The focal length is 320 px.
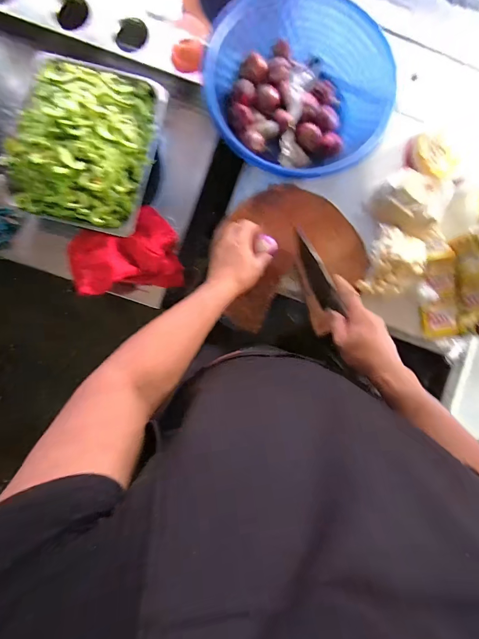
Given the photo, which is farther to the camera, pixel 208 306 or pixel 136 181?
pixel 136 181

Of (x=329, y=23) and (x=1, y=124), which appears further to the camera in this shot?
(x=1, y=124)

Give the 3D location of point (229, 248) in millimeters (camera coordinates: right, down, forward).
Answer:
(-18, -123, 554)

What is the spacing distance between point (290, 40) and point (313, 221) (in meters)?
0.375

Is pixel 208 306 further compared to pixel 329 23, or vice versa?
pixel 329 23

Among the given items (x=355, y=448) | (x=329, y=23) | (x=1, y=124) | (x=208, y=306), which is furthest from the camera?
(x=1, y=124)

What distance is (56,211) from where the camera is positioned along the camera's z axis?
62.5 centimetres

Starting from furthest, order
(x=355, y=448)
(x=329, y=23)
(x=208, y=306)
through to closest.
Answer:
(x=329, y=23)
(x=208, y=306)
(x=355, y=448)

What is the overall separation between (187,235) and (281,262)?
8.41 inches

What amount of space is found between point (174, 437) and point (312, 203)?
0.560 meters

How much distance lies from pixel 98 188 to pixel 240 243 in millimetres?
290

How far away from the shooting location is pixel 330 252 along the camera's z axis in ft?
2.219

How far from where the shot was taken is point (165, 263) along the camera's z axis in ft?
2.257

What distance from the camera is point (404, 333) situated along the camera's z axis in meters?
0.751

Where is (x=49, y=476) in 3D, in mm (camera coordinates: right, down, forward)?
(-147, 121, 252)

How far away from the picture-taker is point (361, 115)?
2.177 ft

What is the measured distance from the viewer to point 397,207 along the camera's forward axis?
2.166ft

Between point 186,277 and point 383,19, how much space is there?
2494 mm

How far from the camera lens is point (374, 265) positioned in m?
0.669

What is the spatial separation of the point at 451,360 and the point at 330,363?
0.273 meters

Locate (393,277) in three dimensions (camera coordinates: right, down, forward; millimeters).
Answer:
(314, -85, 646)

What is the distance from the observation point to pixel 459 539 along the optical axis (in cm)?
20.1

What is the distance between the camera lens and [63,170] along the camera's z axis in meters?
0.561
